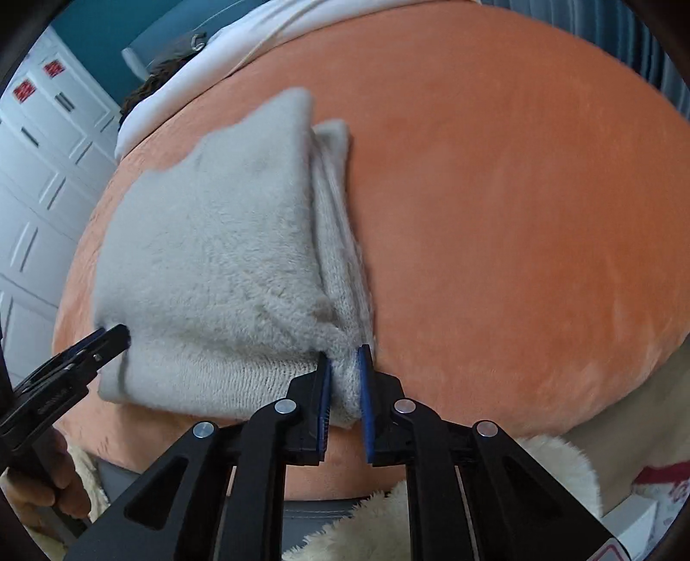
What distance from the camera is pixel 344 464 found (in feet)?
0.396

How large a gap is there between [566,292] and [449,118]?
176 mm

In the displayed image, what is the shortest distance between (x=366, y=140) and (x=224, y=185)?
4.92 inches

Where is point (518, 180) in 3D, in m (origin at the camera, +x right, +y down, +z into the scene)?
(0.118, -0.076, 0.146)

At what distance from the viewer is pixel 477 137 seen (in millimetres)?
172

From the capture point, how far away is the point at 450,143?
0.177 m

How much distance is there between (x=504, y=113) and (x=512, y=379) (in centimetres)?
22.8

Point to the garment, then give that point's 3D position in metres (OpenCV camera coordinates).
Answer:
(216, 259), at (-0.074, -0.017, 0.136)

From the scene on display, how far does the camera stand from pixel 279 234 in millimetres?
132

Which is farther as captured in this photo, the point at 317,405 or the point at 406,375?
the point at 406,375

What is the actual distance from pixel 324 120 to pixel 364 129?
62mm

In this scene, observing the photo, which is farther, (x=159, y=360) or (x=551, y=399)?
(x=159, y=360)

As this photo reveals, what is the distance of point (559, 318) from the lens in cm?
10.9

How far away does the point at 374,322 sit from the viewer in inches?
5.60

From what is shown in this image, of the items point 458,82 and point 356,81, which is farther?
point 356,81

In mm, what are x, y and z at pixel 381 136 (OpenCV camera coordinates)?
(28, -132, 202)

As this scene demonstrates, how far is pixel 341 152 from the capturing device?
7.49 inches

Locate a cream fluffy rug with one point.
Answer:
(385, 528)

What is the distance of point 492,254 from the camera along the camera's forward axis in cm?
13.5
